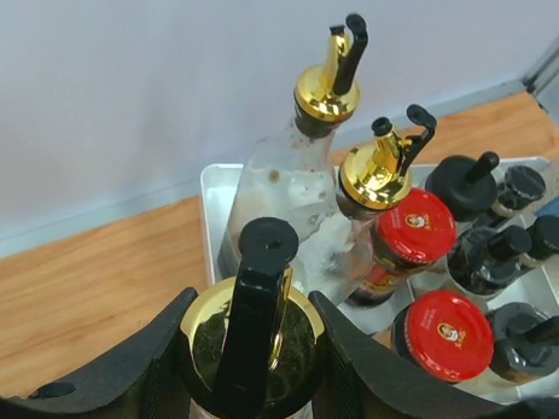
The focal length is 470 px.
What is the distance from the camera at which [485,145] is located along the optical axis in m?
0.644

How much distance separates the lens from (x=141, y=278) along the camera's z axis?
0.452m

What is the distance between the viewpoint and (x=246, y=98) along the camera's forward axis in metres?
0.462

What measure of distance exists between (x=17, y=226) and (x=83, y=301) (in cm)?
10.5

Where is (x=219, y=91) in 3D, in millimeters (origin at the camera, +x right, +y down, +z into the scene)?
(-55, -107, 433)

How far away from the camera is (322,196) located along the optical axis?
12.15 inches

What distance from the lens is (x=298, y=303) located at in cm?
11.5

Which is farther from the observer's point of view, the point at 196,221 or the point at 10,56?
the point at 196,221

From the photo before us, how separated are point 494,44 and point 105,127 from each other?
492mm

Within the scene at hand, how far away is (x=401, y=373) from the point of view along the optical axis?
0.274 feet

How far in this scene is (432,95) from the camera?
2.169 ft

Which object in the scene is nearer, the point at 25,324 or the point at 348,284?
the point at 348,284

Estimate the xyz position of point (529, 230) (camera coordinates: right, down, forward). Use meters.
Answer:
(0.238, 0.020, 0.458)

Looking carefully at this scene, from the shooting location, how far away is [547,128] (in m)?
0.689

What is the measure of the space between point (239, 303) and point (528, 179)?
0.452m

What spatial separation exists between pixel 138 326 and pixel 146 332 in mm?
348

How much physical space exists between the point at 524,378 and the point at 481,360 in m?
0.071

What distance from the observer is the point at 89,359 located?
1.326 ft

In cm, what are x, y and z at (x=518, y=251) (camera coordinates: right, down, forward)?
(19.2, 3.4, 38.5)

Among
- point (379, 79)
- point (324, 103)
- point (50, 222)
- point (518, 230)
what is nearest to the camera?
point (324, 103)

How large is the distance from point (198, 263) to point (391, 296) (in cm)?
20.2

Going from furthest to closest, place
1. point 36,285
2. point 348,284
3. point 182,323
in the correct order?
point 36,285, point 348,284, point 182,323

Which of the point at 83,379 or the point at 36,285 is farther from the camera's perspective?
the point at 36,285
